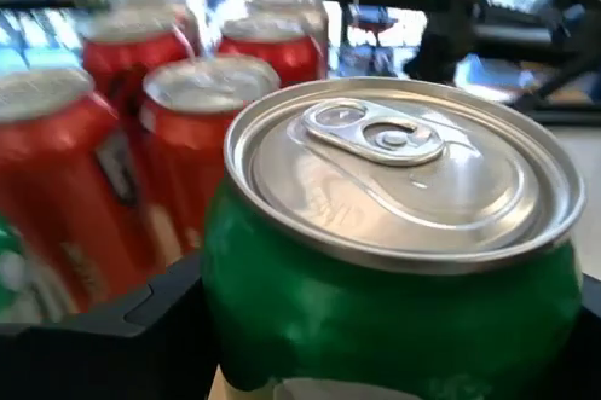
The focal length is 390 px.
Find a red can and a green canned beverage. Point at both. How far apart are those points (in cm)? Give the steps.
Red can: at (267, 36), depth ≈ 22.1 cm
Green canned beverage: at (391, 274), depth ≈ 5.8 cm
Offset in the image plane ≈ 10.3 cm
Depth offset = 22.1 - 5.8 = 16.3 cm
Straight-line distance = √(offset in the image plane² + depth offset²) = √(10.3² + 16.3²) = 19.3 cm
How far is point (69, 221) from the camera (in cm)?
17.3
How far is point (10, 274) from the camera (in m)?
0.117
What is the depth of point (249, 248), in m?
0.066
